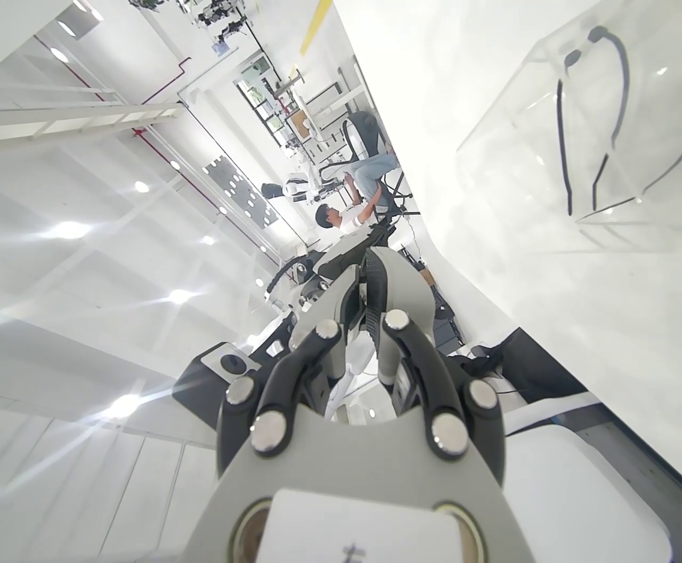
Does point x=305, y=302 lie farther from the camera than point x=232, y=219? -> no
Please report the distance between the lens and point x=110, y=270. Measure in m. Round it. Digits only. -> 3.6
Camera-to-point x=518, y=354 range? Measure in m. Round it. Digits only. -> 0.9
